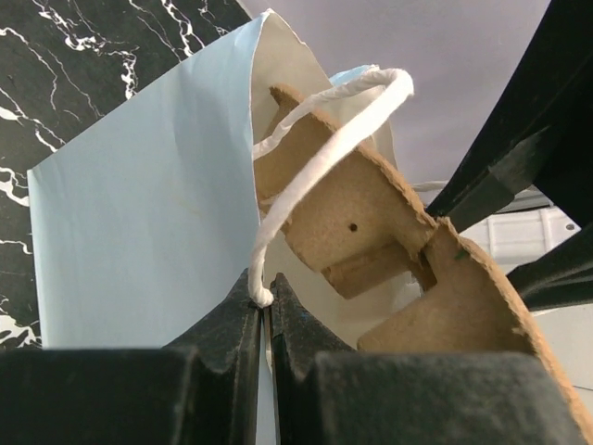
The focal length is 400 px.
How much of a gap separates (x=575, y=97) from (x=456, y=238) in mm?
74

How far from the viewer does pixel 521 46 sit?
55.7 cm

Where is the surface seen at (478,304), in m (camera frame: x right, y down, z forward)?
(0.047, 0.021, 0.107)

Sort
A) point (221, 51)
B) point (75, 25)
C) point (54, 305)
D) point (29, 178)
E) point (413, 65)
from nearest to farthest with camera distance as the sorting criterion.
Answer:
1. point (221, 51)
2. point (54, 305)
3. point (29, 178)
4. point (75, 25)
5. point (413, 65)

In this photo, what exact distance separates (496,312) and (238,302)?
6.4 centimetres

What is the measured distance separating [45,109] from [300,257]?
30.4cm

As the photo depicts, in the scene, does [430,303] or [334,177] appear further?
[334,177]

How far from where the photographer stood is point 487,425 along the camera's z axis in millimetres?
30

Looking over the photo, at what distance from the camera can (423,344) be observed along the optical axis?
0.11 metres

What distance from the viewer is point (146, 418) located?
29mm

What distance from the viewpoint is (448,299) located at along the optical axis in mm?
114

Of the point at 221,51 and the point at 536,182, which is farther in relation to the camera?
the point at 536,182

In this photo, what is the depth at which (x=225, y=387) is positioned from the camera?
1.80 inches

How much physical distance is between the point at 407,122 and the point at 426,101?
0.184ft

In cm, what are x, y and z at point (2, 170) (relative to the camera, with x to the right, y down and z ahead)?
(-23.4, -4.2, 30.2)

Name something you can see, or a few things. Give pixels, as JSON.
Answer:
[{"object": "white handle", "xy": [342, 146]}]

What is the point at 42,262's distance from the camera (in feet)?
0.99

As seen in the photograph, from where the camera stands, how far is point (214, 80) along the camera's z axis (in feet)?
0.56
